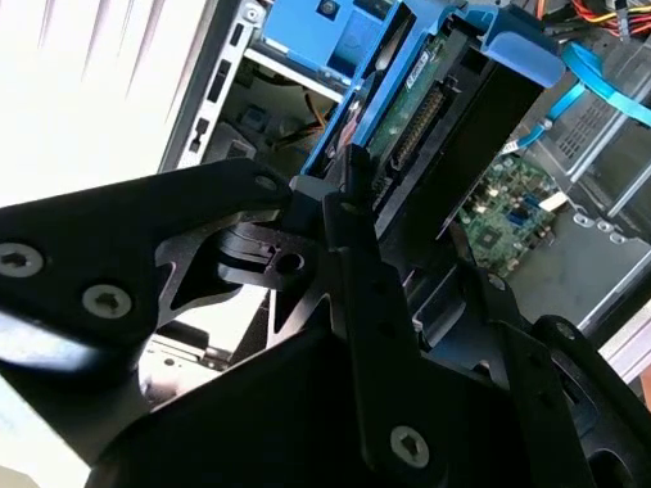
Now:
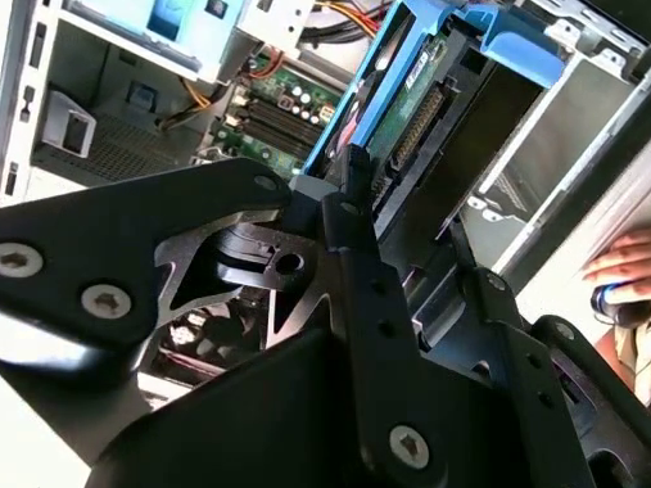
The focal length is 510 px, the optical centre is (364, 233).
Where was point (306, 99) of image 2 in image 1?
hidden
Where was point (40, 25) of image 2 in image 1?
[224, 62]
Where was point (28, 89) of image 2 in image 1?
[202, 121]
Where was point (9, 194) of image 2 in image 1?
hidden
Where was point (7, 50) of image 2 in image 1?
[185, 85]
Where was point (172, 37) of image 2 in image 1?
[348, 74]
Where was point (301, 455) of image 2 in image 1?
on the gripper
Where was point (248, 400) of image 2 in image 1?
on the gripper
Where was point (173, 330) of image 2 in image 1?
hidden
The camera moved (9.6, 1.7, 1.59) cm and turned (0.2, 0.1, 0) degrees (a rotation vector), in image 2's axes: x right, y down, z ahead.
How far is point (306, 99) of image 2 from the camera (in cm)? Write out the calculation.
Match in image 1: hidden, so can't triangulate
Depth by eye ~ 44.0 cm
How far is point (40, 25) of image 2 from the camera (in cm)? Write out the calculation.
Match in image 1: (224, 62)
Lens distortion: small
Without the rotation = (224, 62) rotated by (-0.2, -0.1, 0) degrees = (223, 64)
Parallax in x = 223 - 40 = 183 px
Pixels from centre = 223 - 364 = -141 px
Depth = (focal length * move right - pixels from centre * move ahead) / parallax = (510 * 9.6 - (-141) * 1.59) / 183 = (4896 - (-224.19)) / 183 = 5120.19 / 183 = 28.0 cm
